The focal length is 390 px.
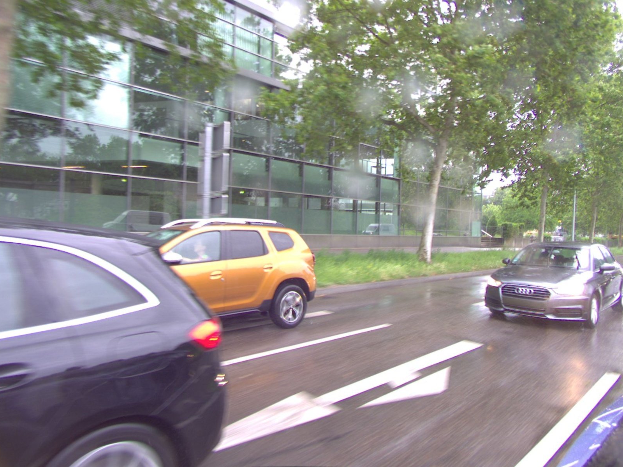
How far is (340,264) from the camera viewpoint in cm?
1305

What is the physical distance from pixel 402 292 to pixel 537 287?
12.4 ft

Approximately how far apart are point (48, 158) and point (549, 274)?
16995 millimetres

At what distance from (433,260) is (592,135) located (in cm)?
1377

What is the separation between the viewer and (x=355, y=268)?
40.8 feet

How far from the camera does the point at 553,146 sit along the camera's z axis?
23.6 meters

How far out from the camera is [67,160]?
50.5 feet

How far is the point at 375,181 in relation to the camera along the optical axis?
4057cm

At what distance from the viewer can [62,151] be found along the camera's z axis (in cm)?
1517

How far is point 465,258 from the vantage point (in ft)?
64.0

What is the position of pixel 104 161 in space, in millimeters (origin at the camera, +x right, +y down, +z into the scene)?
(-8943, -3006, 16305)

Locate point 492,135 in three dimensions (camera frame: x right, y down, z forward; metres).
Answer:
(8.69, -4.53, 18.88)

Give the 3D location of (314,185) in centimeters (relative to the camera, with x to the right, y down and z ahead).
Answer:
(24, -454, 3758)

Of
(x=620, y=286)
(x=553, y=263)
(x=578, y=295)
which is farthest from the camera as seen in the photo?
(x=620, y=286)

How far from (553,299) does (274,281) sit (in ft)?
15.0

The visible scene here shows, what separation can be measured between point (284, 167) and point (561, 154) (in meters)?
17.6

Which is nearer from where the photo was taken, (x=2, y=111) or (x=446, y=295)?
(x=2, y=111)

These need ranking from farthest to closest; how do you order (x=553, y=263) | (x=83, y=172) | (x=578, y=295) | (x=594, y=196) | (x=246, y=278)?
1. (x=594, y=196)
2. (x=83, y=172)
3. (x=553, y=263)
4. (x=578, y=295)
5. (x=246, y=278)

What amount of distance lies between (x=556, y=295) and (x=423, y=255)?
10.5 meters

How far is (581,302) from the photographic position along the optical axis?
6.41 meters

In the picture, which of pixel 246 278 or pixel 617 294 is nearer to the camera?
pixel 246 278

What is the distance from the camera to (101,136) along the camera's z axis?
59.9 ft

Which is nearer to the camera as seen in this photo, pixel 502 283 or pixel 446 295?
pixel 502 283
